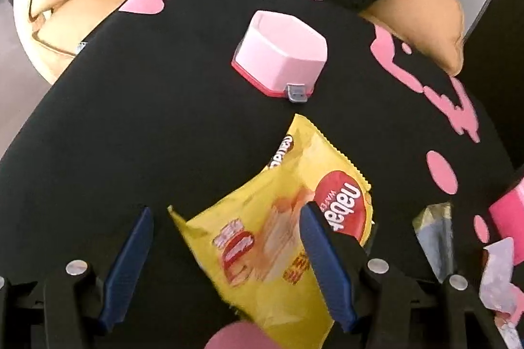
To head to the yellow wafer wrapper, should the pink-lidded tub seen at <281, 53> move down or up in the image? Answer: Down
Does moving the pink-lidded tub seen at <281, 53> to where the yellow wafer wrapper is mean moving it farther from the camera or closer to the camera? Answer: Closer
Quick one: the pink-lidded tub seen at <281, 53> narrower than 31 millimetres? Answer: Nope
